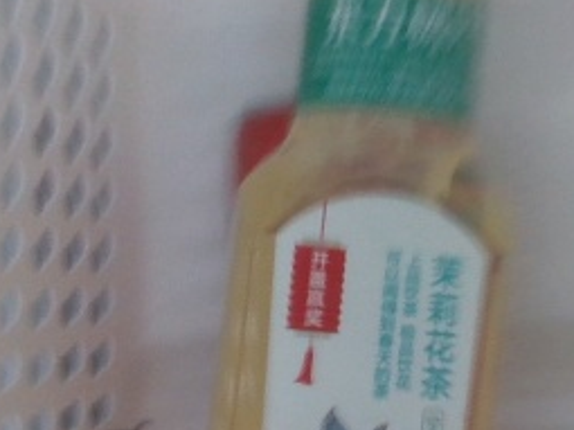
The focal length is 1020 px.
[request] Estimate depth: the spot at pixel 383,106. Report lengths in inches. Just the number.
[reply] 9.2
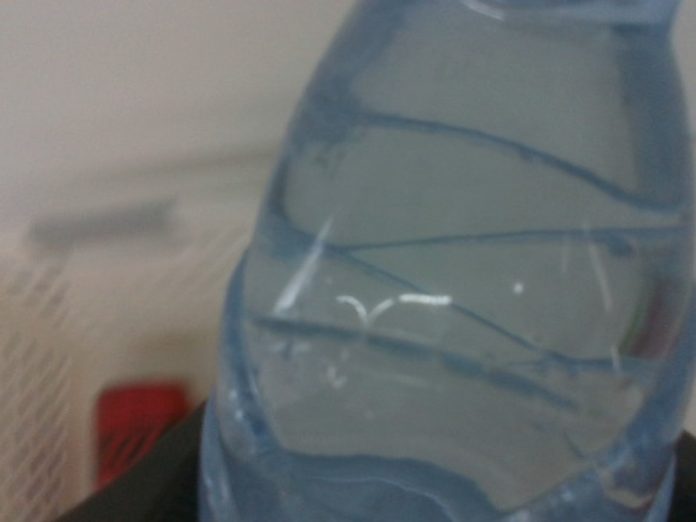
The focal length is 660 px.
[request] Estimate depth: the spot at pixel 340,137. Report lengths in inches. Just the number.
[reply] 14.0
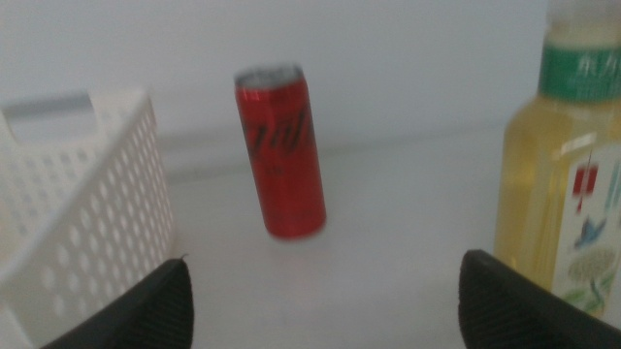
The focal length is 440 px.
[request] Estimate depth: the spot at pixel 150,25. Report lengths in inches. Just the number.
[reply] 17.6
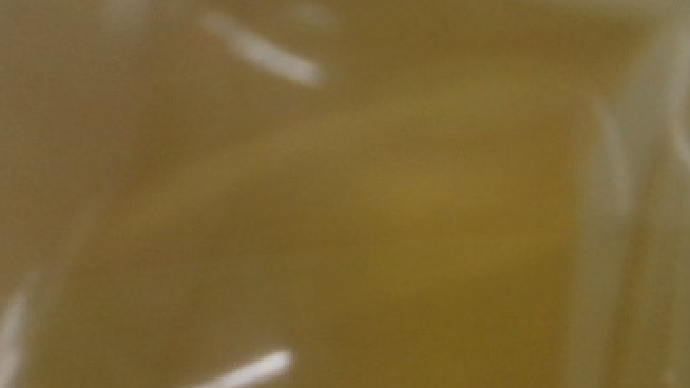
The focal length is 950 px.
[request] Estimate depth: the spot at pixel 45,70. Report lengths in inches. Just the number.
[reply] 12.4
